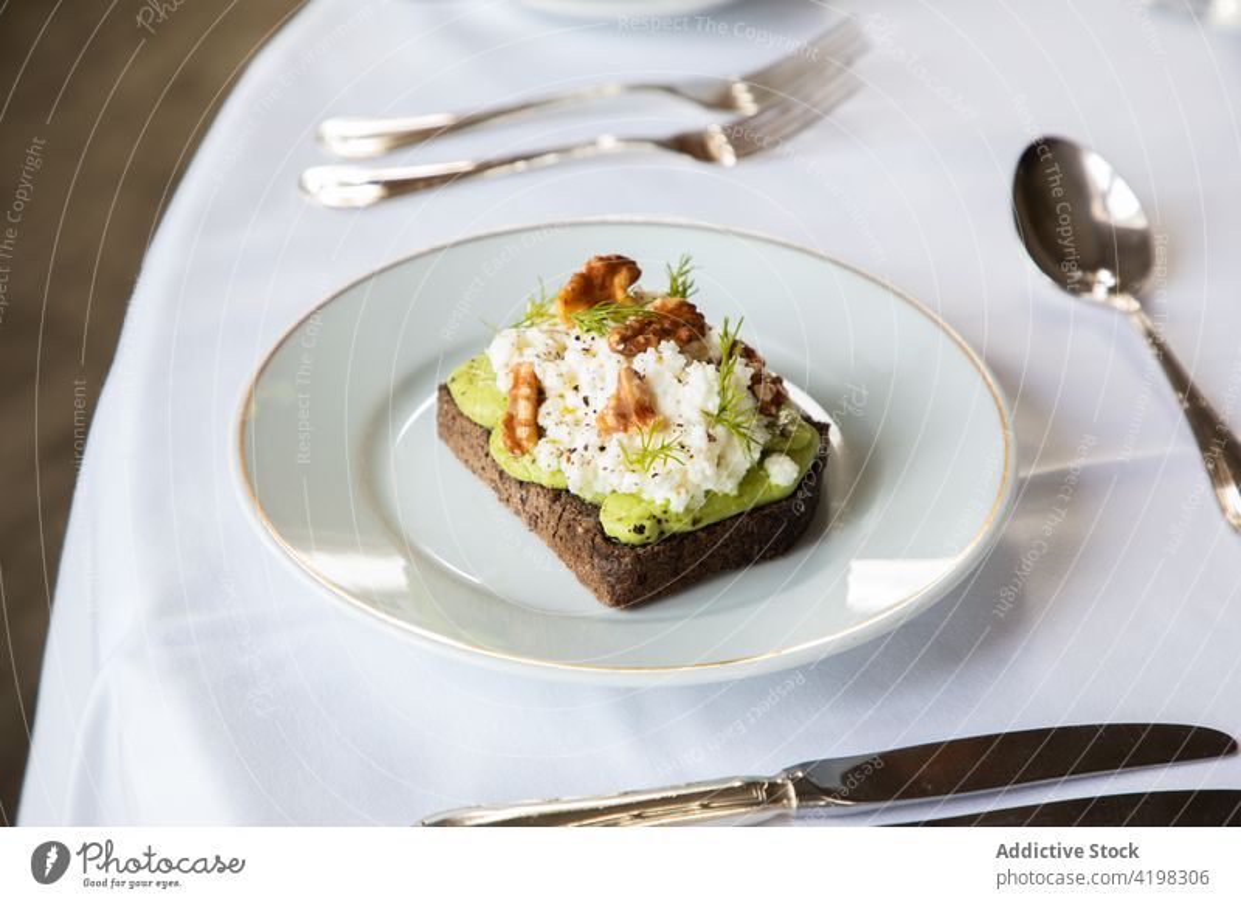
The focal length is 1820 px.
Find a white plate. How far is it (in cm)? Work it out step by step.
Pixel: (508, 581)
Endpoints: (241, 450), (1010, 469)
Span in the image = sqrt((1010 - 241)^2 + (469 - 450)^2) = 769 px
Actual span ≈ 20.7 cm
Depth = focal length * actual span / span in the image = 1820 * 20.7 / 769 = 49.0 cm
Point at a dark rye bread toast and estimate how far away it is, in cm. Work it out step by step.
Pixel: (619, 559)
Endpoints: (439, 435), (787, 550)
Span in the image = sqrt((787 - 439)^2 + (550 - 435)^2) = 367 px
Actual span ≈ 9.5 cm
Depth = focal length * actual span / span in the image = 1820 * 9.5 / 367 = 47.1 cm
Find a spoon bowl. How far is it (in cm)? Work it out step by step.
Pixel: (1081, 222)
Endpoints: (1030, 145), (1137, 304)
Span in the image = sqrt((1137 - 1030)^2 + (304 - 145)^2) = 192 px
Actual span ≈ 6.1 cm
Depth = focal length * actual span / span in the image = 1820 * 6.1 / 192 = 57.8 cm
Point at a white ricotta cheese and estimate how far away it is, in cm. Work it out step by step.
Pixel: (621, 455)
Endpoints: (487, 356), (795, 470)
Span in the image = sqrt((795 - 487)^2 + (470 - 356)^2) = 328 px
Actual span ≈ 8.5 cm
Depth = focal length * actual span / span in the image = 1820 * 8.5 / 328 = 47.2 cm
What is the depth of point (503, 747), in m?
0.423
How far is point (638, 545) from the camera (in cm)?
46.0
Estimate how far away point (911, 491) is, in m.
0.480
